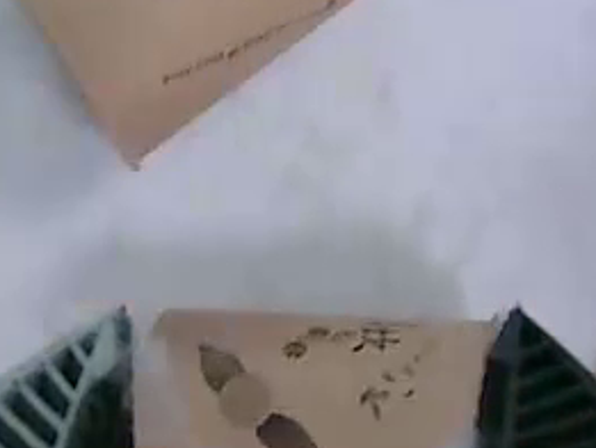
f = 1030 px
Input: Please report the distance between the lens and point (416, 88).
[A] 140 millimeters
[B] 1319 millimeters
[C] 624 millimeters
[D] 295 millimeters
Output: [D] 295 millimeters
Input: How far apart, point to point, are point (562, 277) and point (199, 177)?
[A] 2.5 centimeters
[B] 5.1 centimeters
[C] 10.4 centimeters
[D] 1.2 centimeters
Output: [C] 10.4 centimeters
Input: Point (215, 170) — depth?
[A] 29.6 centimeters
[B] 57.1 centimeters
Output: [A] 29.6 centimeters
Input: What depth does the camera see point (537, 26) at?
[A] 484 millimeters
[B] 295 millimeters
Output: [B] 295 millimeters
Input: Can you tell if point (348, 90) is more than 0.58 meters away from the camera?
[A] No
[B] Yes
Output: [A] No
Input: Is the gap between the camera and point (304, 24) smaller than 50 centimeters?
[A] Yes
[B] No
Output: [A] Yes
